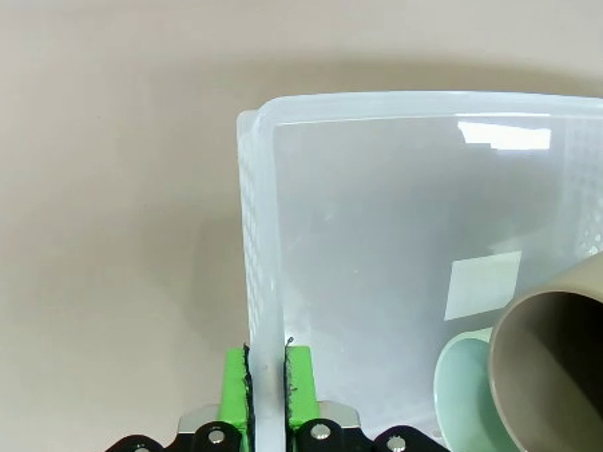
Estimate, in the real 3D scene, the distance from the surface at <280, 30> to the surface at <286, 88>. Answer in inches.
1.2

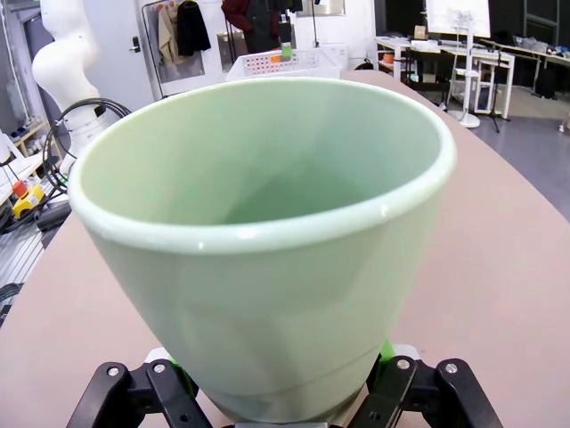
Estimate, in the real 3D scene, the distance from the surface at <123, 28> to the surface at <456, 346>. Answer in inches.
167.5

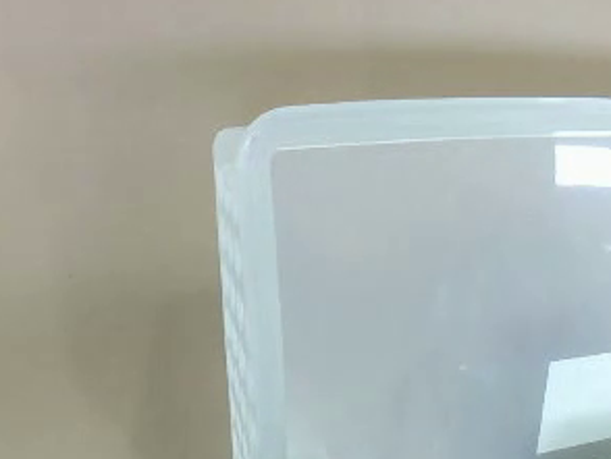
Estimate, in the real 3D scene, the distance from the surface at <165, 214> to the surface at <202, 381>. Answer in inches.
2.4

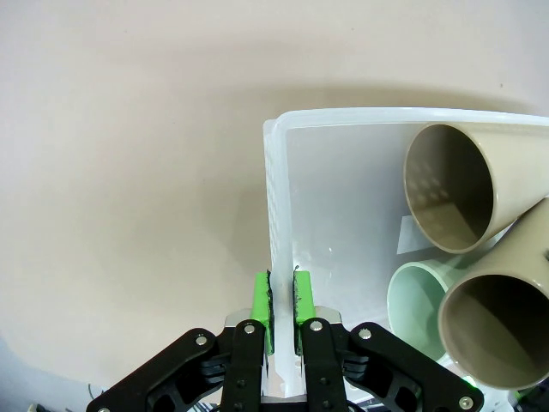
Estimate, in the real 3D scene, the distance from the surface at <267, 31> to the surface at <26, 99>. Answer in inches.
9.4

